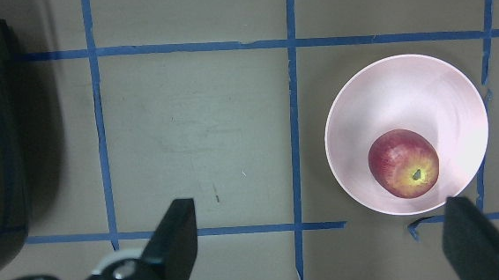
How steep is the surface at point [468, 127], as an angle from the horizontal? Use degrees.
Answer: 40 degrees
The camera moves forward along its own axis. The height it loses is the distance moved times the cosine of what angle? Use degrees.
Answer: 15 degrees
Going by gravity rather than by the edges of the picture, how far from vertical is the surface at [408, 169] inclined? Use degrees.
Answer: 85 degrees
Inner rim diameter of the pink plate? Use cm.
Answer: 19 centimetres
